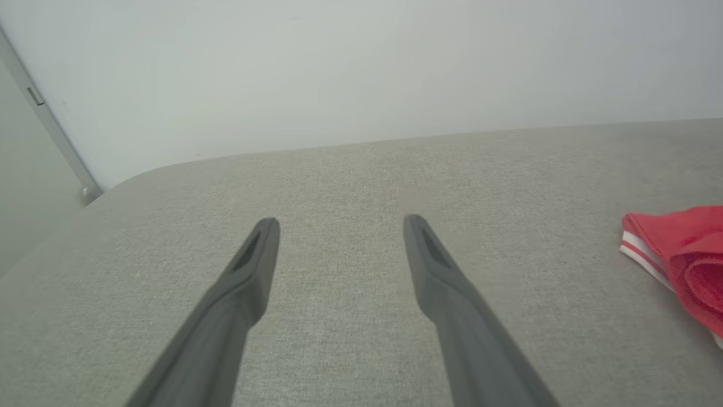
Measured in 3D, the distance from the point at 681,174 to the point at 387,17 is 44.5cm.
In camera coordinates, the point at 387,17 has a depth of 51.3cm.
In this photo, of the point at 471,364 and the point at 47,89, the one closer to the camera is the point at 471,364.
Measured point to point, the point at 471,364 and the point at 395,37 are 56.5cm apart.
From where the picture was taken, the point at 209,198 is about 35.4cm away.
